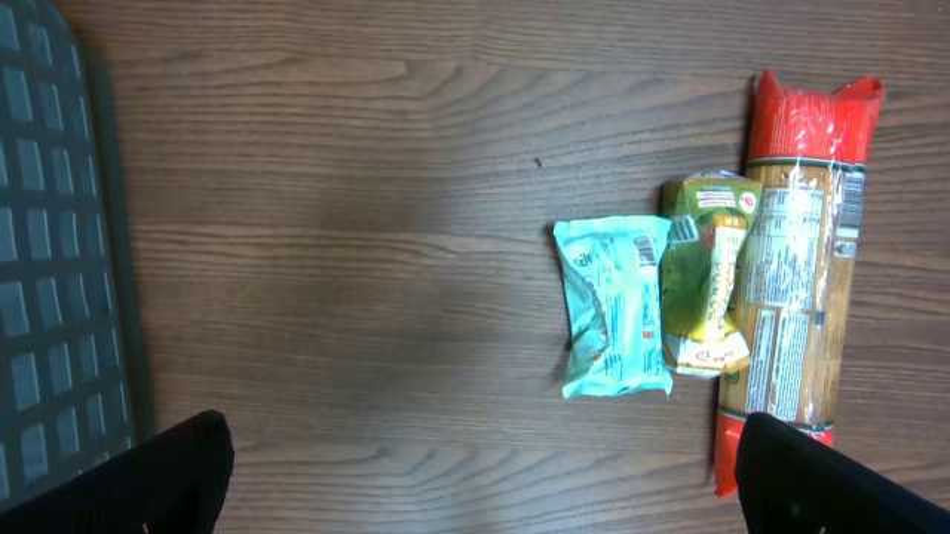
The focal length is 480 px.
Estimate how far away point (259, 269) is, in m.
0.354
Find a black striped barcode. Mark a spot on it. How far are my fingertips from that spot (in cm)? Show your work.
Where the fingertips would meet: pixel (472, 439), depth ≈ 9.5 cm
Black striped barcode: pixel (852, 202), depth ≈ 32.5 cm
Forward = object depth − fingertip depth = 32.5 − 9.5 = 23.0 cm
Right of the fingertips ≈ 25.7 cm
Down from the fingertips ≈ -7.9 cm
Total distance = √(forward² + right² + down²) = √(23.0² + 25.7² + (-7.9)²) = 35.4 cm
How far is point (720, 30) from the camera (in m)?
0.348
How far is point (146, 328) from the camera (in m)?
0.355
